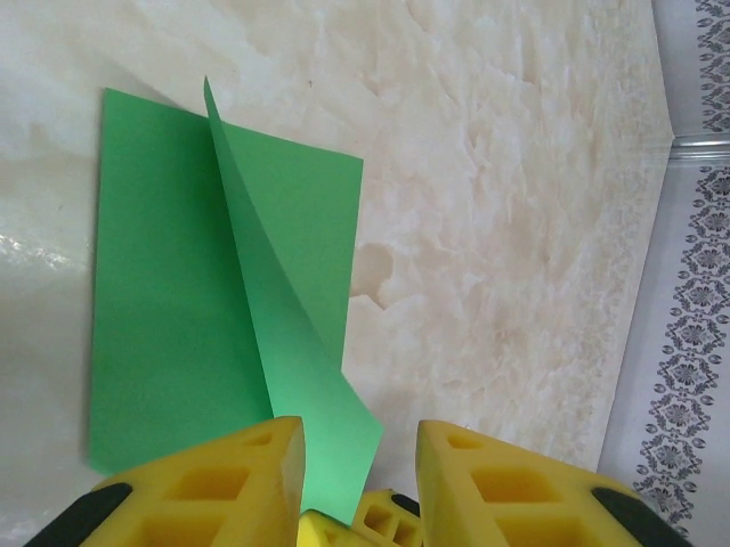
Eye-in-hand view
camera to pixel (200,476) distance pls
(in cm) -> Approximately 7.2 centimeters
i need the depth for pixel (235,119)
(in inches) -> Approximately 5.6 inches
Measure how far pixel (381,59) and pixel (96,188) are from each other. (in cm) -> Approximately 12.6 centimeters
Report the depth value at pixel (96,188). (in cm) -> Approximately 11.6 centimeters
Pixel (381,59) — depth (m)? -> Approximately 0.187 meters
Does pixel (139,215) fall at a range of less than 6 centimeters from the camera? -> No
